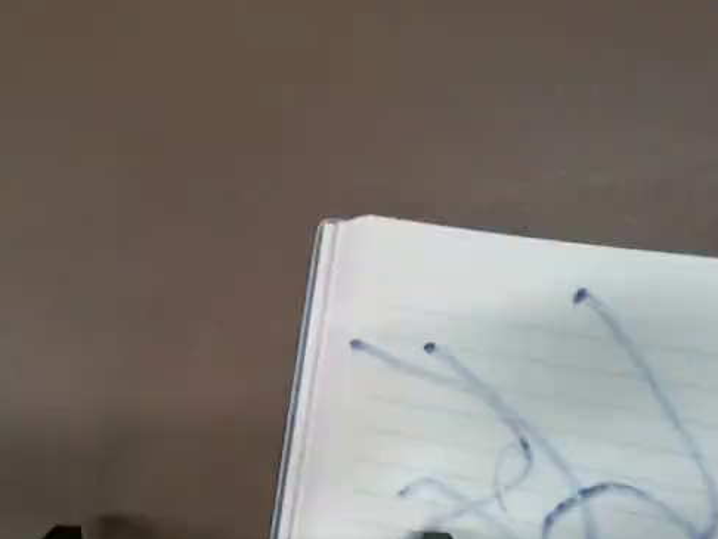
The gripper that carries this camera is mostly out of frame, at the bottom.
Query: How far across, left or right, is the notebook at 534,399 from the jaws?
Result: 71 millimeters right.
